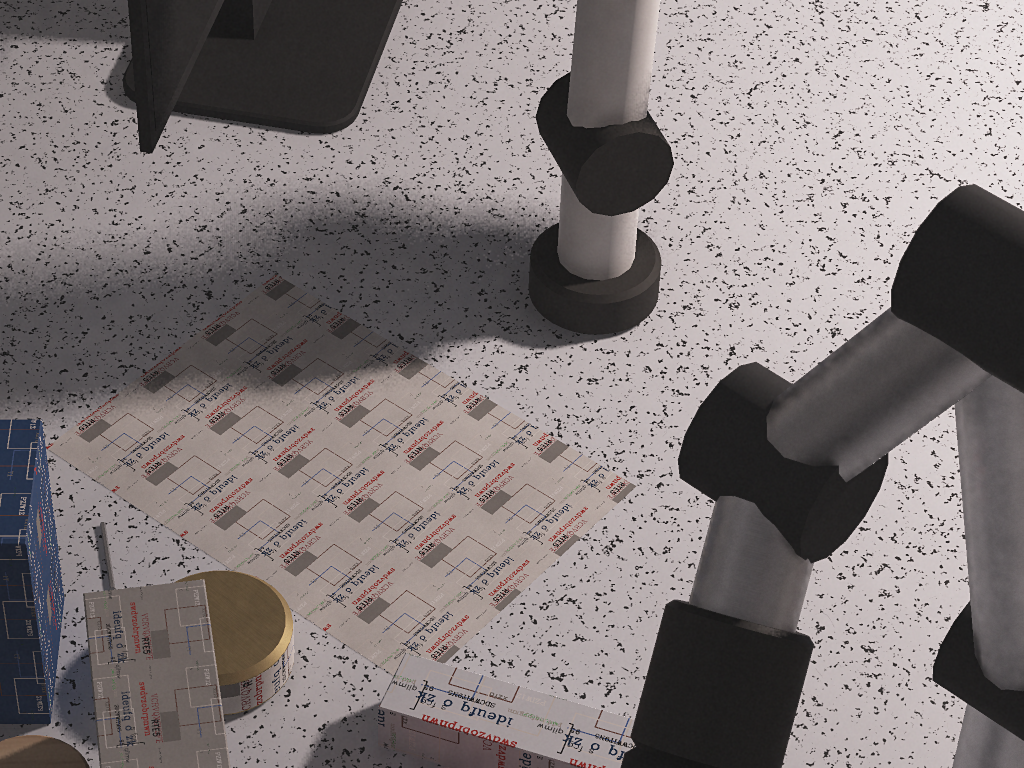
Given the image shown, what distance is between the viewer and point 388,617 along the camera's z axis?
1.60 m

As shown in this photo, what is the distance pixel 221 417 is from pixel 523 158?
322mm

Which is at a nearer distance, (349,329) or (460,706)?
(460,706)

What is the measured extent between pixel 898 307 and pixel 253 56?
951mm

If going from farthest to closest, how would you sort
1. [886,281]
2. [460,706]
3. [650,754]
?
[886,281] → [460,706] → [650,754]

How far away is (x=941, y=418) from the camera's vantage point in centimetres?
173.2

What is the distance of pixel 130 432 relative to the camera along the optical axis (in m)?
1.70

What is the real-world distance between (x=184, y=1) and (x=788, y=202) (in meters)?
0.44

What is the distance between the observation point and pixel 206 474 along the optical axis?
167.6 centimetres

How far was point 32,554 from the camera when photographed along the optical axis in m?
1.46

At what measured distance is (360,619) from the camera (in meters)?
1.60

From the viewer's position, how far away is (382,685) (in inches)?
61.51

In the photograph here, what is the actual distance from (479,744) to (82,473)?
333 millimetres

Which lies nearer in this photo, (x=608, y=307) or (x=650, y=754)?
(x=650, y=754)

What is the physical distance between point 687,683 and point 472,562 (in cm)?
48.0

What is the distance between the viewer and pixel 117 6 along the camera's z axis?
2013 mm

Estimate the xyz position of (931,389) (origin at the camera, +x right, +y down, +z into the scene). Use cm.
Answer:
(16.9, 0.2, 110.6)

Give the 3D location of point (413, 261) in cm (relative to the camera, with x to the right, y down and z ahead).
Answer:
(-6.5, -8.1, 182.2)

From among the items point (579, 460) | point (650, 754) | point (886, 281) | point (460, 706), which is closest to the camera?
point (650, 754)

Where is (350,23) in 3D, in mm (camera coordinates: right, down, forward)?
(-117, -261, 1990)

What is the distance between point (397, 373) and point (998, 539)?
0.61 meters

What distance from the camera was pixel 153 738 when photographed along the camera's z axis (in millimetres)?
1264

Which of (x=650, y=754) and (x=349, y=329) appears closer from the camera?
(x=650, y=754)
